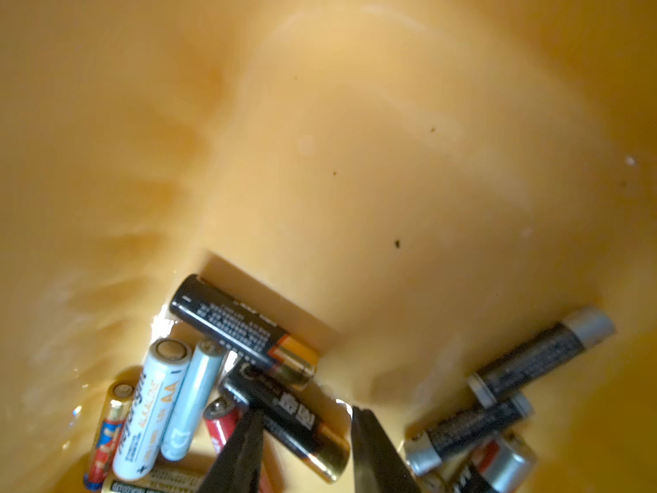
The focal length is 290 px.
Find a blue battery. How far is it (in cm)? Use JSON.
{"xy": [207, 359], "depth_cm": 9.7}
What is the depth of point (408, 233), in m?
0.090
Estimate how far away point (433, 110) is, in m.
0.083
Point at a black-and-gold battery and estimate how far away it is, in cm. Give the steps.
Position in the image: (294, 424)
Edges: (232, 370), (344, 468)
Size in the image = sqrt((344 - 232)^2 + (468 - 370)^2) = 149 px
Real size ≈ 4.9 cm
Distance from the camera = focal length * real size / size in the image = 290 * 4.9 / 149 = 9.5 cm
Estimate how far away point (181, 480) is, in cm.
11.1
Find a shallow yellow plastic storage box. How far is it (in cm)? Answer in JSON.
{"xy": [450, 167], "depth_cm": 8.6}
